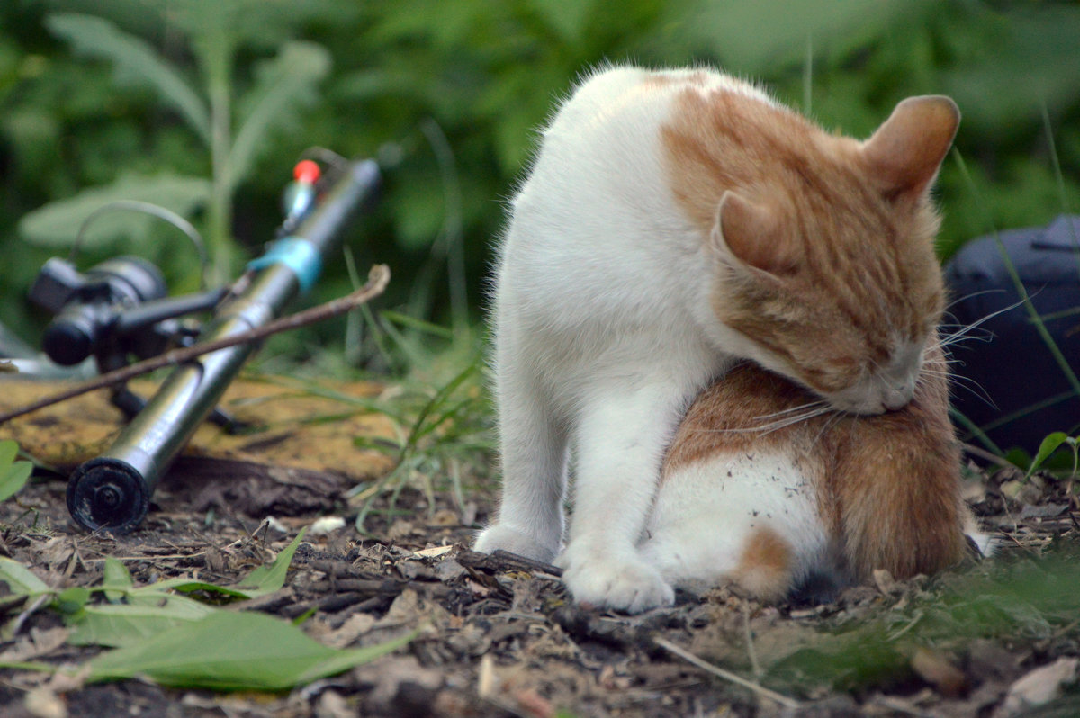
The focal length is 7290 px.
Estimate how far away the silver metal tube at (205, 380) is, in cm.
319.6
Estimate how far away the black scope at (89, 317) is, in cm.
327.2
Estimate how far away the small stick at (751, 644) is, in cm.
298.3
